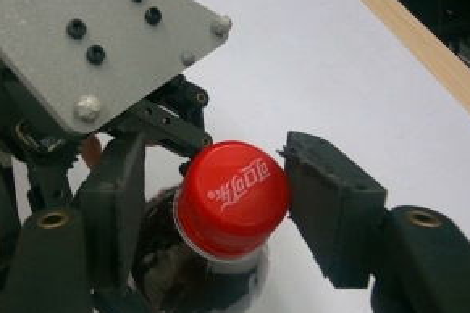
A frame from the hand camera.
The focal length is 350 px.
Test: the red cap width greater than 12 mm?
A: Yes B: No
A
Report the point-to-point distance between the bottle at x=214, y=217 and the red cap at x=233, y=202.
8 mm
